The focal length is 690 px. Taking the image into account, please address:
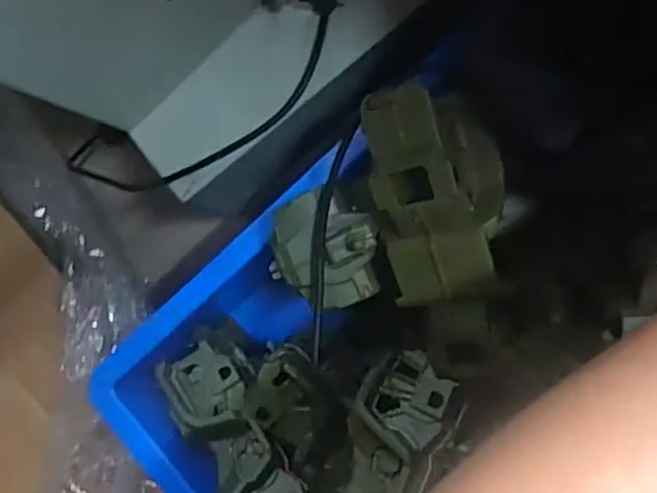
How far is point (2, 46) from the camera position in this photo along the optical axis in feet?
1.271

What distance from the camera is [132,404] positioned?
504mm

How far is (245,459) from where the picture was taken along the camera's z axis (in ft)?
1.654

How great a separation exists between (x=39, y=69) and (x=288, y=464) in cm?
30.8

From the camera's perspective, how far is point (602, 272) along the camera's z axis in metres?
0.366

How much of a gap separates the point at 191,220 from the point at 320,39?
0.401 meters

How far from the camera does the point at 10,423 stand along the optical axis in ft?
2.301

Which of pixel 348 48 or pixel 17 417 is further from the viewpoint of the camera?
pixel 17 417

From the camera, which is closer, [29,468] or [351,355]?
[351,355]

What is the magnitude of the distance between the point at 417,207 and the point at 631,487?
23.5cm

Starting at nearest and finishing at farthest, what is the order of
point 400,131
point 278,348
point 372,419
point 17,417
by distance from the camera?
point 400,131 < point 372,419 < point 278,348 < point 17,417

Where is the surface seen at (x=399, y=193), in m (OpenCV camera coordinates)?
(0.040, -0.030, 0.391)

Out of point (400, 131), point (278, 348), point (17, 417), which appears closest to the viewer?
point (400, 131)

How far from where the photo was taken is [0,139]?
2.223ft

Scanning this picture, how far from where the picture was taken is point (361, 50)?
1.740 feet

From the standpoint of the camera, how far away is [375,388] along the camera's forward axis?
0.439 metres

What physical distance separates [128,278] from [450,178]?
1.326 feet

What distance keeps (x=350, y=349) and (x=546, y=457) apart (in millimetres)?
357

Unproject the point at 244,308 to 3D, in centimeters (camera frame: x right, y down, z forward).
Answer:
(-7.7, 5.7, 63.6)

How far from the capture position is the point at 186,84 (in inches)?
20.85

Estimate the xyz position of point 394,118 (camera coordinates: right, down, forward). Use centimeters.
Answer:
(3.6, -7.1, 38.1)

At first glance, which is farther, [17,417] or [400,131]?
[17,417]

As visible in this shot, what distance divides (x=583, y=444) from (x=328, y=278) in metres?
0.270
